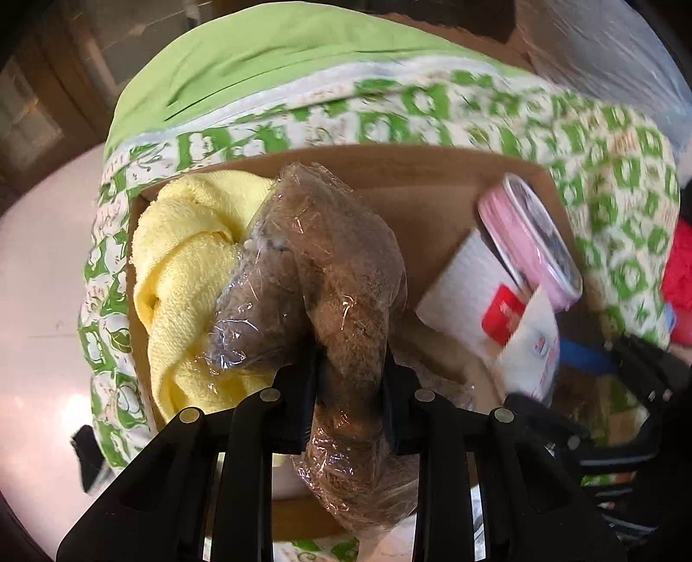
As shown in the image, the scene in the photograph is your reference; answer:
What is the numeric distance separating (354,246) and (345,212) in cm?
1.4

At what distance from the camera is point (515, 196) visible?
145mm

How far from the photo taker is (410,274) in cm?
15.8

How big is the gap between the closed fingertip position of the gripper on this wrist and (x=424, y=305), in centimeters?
5.7

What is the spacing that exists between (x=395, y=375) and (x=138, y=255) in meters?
0.105

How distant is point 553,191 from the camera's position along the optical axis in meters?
0.159

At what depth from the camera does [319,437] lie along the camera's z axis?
88 mm

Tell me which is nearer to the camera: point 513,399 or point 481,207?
point 513,399

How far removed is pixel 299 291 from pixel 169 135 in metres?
0.188

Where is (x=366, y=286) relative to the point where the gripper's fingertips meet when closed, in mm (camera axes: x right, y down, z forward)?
(9, -33, -42)

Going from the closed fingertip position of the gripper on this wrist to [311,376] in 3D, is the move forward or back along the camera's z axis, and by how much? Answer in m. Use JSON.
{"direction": "back", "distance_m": 0.046}

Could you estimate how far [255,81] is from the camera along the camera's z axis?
158 mm

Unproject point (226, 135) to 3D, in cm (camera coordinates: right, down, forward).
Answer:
(-8.4, -10.9, 16.2)

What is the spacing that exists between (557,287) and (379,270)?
130mm

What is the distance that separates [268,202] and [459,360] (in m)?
0.146

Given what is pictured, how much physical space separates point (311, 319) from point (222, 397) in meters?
0.049

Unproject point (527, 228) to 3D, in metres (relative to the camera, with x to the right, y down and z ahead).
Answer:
(0.116, -0.034, 0.134)

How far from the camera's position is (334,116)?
6.65 inches

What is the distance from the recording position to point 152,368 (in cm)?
8.1

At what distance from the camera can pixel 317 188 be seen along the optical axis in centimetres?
9.3

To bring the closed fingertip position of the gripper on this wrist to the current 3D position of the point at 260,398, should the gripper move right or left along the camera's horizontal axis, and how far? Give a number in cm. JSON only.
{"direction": "left", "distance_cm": 2.4}

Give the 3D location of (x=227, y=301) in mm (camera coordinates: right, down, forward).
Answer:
(-36, 6, 80)

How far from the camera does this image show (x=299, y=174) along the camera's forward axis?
9.5cm

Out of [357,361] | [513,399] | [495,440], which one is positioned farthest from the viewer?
[513,399]

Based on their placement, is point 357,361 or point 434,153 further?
point 434,153

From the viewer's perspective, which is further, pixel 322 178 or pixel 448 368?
pixel 448 368

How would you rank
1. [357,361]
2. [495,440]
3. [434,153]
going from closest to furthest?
[495,440] < [357,361] < [434,153]
